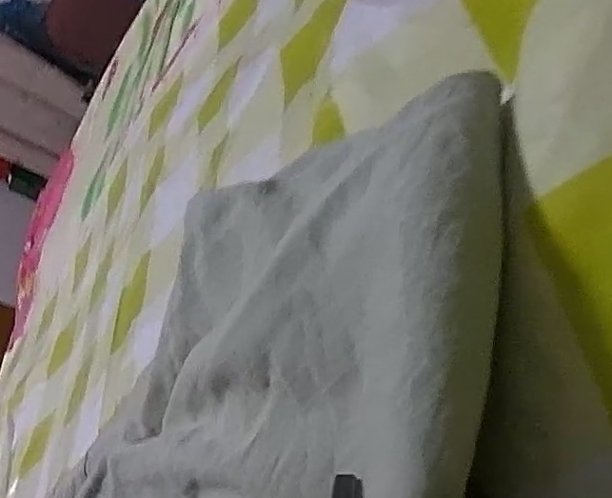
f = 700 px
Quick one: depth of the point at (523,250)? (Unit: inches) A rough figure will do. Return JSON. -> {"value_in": 5}
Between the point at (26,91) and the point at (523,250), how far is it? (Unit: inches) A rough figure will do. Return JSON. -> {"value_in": 102}
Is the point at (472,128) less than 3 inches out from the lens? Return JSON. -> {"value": false}
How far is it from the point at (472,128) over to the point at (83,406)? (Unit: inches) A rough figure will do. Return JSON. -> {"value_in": 16}
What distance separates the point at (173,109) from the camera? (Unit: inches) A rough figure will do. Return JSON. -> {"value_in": 22}
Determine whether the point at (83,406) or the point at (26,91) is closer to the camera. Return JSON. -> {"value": "point at (83,406)"}
